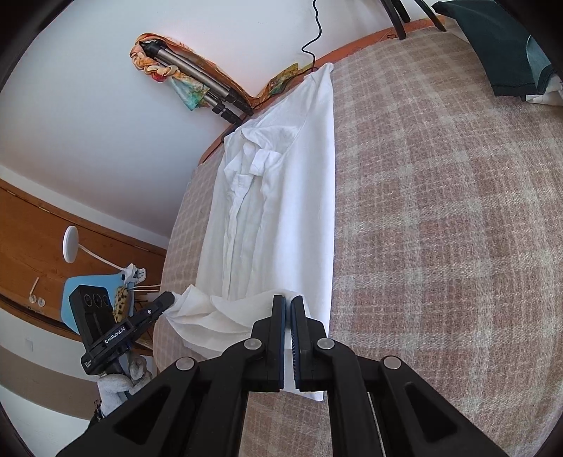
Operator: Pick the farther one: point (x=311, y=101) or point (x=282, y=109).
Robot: point (x=282, y=109)
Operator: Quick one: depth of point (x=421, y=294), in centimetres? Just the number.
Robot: 10.7
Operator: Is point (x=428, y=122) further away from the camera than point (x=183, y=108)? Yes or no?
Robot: No.
